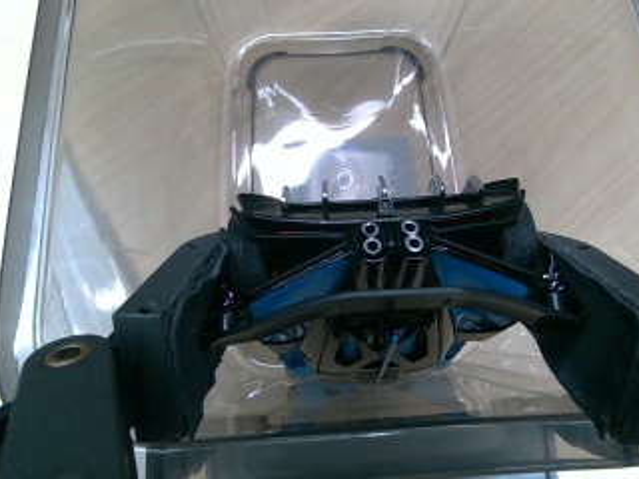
sensor-to-spot at (6, 58) distance ... 272 millimeters.
the spot at (202, 286) distance from viewpoint ... 80 millimeters.
straight-line distance the spot at (6, 58) to the spot at (458, 138) ... 275 millimeters.
the spot at (248, 278) / the spot at (202, 286) distance ... 15 millimeters.
closest between the spot at (180, 384) and the spot at (458, 138) ... The spot at (180, 384).
camera depth of the spot at (234, 246) ... 95 millimeters.
